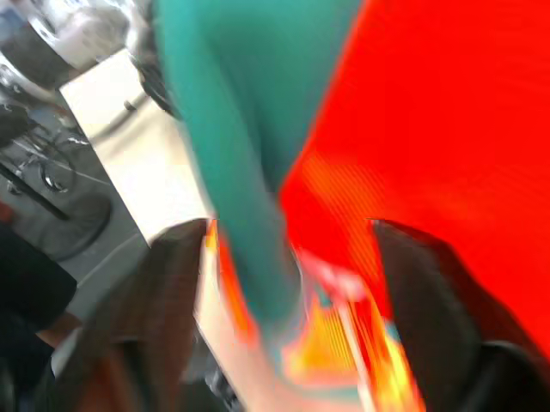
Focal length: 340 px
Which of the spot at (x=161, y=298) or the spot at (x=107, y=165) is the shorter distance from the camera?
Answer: spot at (x=161, y=298)
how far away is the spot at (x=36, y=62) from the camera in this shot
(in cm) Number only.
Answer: 28.5
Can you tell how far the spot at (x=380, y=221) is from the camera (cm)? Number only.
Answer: 10.1
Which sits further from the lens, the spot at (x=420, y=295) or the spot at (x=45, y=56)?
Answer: spot at (x=45, y=56)
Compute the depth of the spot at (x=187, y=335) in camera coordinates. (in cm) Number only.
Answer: 7.7
